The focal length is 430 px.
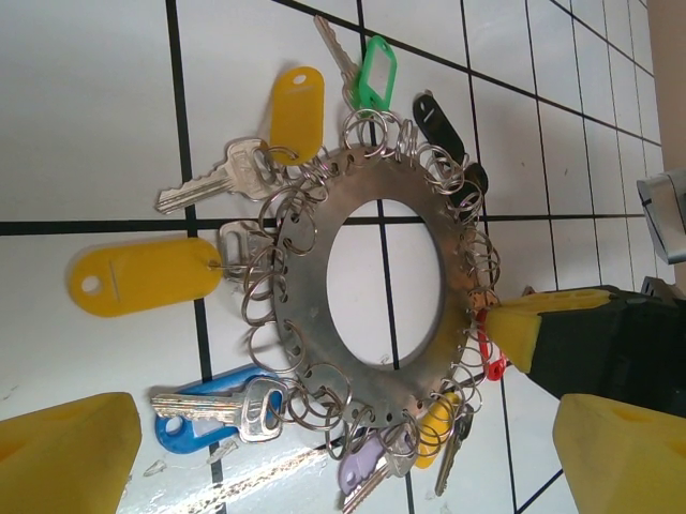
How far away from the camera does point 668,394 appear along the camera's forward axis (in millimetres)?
182

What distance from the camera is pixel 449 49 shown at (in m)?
0.271

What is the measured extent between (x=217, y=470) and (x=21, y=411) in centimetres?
6.6

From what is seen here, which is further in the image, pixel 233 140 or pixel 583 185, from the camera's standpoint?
pixel 583 185

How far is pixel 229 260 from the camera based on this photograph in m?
0.163

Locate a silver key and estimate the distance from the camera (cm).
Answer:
(214, 182), 16.2 cm

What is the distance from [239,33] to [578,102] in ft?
1.195

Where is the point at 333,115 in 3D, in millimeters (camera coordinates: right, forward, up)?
(-3, 203, 69)

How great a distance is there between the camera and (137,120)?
145 millimetres

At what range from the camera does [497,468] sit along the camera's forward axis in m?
0.272

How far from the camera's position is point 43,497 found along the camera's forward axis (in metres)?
0.067

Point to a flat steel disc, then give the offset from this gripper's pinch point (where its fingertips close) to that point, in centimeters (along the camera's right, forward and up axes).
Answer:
(322,353), offset (-1.0, 9.3, -0.7)

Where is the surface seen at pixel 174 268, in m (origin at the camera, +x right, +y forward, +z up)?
(-0.058, 0.147, -0.003)

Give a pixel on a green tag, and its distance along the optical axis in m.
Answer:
(375, 73), 0.223 m

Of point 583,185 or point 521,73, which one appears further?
point 583,185

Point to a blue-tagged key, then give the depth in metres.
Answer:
(209,412), 0.153 metres

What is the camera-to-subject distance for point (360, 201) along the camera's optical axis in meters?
0.208

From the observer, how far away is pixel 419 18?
9.94 inches

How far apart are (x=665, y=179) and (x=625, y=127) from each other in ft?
1.274

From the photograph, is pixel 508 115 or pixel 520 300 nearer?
pixel 520 300

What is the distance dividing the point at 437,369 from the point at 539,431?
137mm
